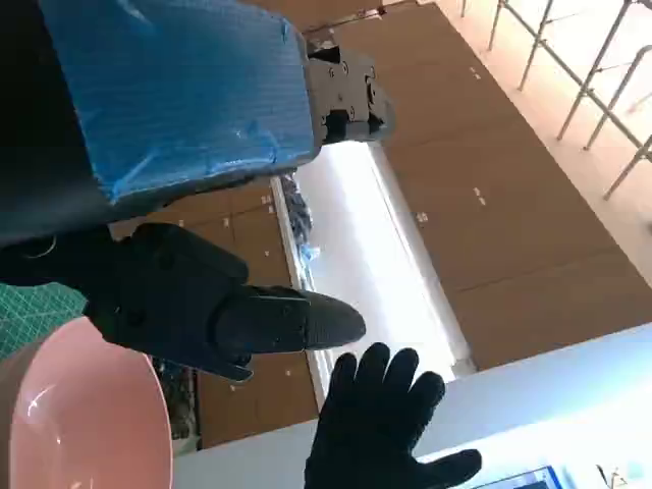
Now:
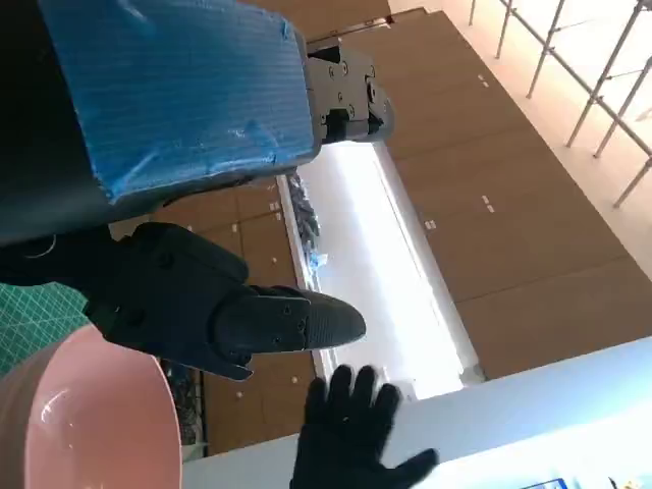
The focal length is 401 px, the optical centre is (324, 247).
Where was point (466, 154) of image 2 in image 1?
[458, 146]
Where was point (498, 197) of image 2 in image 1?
[490, 189]
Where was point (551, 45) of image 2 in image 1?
[543, 37]
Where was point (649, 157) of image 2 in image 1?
[638, 149]
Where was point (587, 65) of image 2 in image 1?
[577, 58]
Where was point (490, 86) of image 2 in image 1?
[482, 78]
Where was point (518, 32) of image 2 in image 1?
[509, 23]
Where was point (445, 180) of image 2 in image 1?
[437, 173]
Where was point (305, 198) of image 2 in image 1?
[297, 191]
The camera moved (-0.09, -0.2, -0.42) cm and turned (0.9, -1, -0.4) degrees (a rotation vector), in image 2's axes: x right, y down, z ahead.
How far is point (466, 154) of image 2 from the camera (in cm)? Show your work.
Match in image 1: (458, 146)
Lens distortion: small
Corrected for the turn = (458, 146) rotated by (-0.9, 1, 0.4) degrees = (466, 153)
Parallax in y = 153 - 154 = -1 px, too small to triangulate
Estimated depth ≈ 225.6 cm
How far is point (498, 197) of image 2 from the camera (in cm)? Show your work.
Match in image 1: (490, 189)
Lens distortion: small
Corrected for the turn = (490, 189) rotated by (-0.9, 1, 0.4) degrees = (498, 196)
Parallax in y = 196 - 197 = -1 px, too small to triangulate
Estimated depth ≈ 208.9 cm
